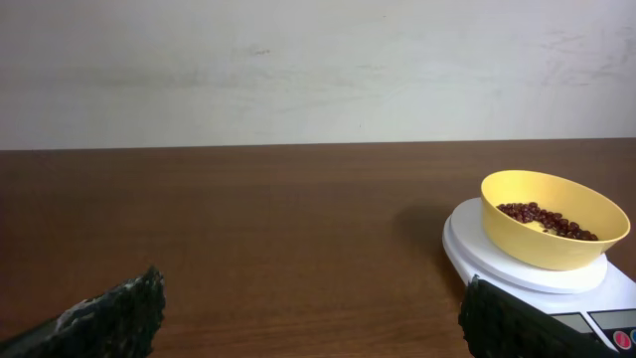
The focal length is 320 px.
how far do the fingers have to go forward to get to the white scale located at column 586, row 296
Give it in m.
0.139 meters.
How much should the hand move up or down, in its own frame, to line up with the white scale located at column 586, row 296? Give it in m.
Down 0.146 meters.
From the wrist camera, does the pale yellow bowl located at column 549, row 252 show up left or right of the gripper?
Right.
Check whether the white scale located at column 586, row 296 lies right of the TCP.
Yes.
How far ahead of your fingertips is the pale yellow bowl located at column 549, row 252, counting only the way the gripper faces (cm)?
14.8 centimeters.
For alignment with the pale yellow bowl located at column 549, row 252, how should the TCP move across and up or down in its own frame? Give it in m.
Right 0.197 meters; down 0.104 meters.
